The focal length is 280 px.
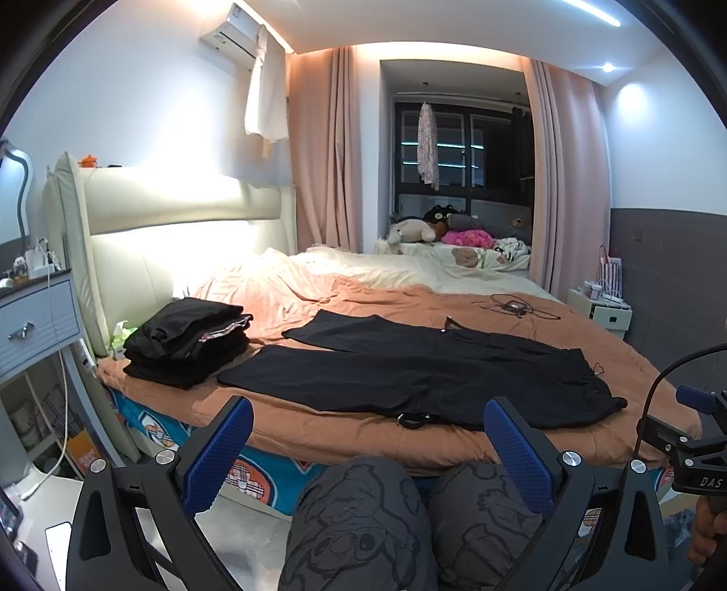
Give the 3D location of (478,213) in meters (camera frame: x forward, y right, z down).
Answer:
(2.421, 1.107, -0.974)

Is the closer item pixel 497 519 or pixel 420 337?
pixel 497 519

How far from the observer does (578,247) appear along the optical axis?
1.485 m

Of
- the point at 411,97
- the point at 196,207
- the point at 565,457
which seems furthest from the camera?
the point at 411,97

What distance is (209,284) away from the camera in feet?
3.011

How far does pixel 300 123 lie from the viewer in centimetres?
166.5

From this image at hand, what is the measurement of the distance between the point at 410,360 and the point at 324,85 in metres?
2.062

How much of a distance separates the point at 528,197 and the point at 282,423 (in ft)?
9.244

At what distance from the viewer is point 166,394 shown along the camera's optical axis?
458 millimetres

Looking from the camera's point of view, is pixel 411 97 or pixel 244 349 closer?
pixel 244 349

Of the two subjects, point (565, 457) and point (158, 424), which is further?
point (158, 424)

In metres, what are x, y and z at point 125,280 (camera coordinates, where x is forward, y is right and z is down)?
(0.698, -0.826, -0.119)

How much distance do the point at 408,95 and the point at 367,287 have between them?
90.23 inches

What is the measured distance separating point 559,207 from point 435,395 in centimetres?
171.9

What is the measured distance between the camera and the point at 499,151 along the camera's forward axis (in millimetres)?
2159

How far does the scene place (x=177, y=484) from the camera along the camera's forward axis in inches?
2.23

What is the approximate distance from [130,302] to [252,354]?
1.802 ft

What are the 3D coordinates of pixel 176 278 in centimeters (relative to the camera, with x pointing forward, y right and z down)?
(94.1, -76.2, -14.7)

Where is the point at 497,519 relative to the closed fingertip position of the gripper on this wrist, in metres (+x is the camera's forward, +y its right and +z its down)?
(0.104, 0.157, 0.206)

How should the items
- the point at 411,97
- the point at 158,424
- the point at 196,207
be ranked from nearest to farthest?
the point at 158,424 < the point at 196,207 < the point at 411,97

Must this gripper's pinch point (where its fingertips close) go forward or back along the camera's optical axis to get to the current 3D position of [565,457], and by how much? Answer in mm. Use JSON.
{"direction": "back", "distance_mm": 69}

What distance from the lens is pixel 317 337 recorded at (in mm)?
801

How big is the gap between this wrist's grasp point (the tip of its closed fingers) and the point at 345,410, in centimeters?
35.2

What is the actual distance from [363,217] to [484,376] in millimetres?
1681

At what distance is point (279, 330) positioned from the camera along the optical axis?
0.865 m

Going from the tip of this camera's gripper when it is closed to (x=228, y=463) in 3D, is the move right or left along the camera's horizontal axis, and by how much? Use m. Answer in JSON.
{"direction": "left", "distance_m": 0.048}

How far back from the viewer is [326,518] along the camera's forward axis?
0.759ft
